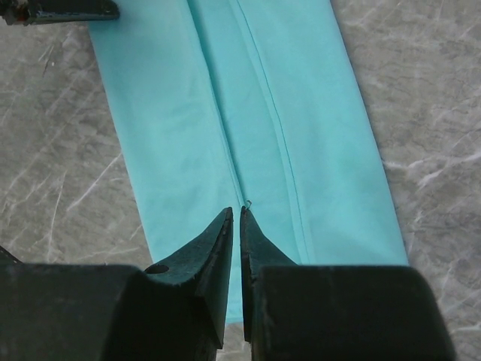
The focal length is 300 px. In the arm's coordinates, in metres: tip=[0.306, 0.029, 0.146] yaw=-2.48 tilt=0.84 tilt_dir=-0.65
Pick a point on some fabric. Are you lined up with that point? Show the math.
Fabric: at (236, 103)
Spot straight below the gripper: (282, 189)
Offset right in the picture ~ -0.045 m
Offset up in the picture ~ 0.081 m
Picture right, in the arm's axes = (cos(yaw), sin(yaw)) = (cos(-2.48), sin(-2.48)) = (-0.789, -0.614)
Picture up, in the arm's axes = (-sin(yaw), cos(yaw)) = (0.614, -0.789)
Move = offset right * picture right + offset up * picture up = -0.045 * (-0.789, -0.614) + 0.081 * (0.614, -0.789) = (0.085, -0.036) m
New position = tip + move = (0.306, 0.029) + (0.085, -0.036) = (0.391, -0.007) m
Length of the move = sqrt(0.085**2 + (-0.036)**2) = 0.092 m
Lined up (within 0.02 m)? 0.092 >= 0.02, so no
